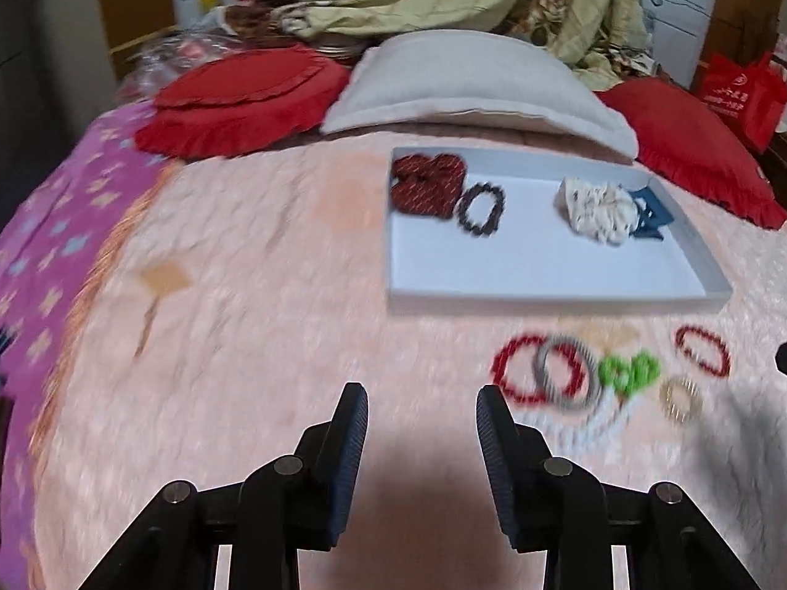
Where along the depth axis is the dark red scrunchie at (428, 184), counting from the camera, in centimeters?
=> 34.8
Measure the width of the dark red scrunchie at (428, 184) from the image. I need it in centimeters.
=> 6.7
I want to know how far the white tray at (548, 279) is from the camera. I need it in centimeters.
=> 31.2
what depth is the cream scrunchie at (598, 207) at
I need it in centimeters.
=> 34.3
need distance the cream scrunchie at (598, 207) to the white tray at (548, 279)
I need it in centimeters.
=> 10.7
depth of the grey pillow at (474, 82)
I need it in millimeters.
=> 419
